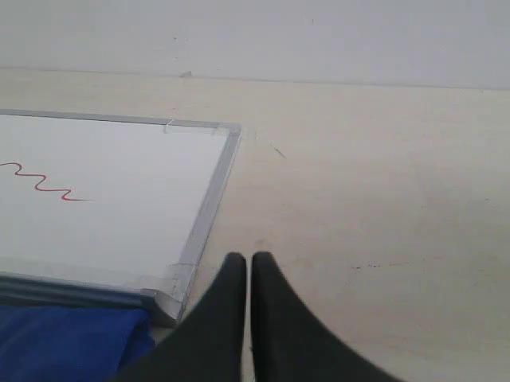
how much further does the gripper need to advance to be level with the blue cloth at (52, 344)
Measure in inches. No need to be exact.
Approx. 4 in
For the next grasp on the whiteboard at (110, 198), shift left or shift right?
Left
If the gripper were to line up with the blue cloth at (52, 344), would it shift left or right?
Left
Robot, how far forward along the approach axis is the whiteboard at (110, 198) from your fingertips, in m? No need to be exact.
Approx. 0.28 m
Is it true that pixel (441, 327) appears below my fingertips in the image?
Yes
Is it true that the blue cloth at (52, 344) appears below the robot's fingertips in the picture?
Yes
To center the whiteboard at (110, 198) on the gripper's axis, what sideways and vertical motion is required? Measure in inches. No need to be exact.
Left: 6 in, down: 4 in
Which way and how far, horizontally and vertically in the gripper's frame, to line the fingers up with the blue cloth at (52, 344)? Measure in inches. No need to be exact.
Left: 5 in, down: 5 in
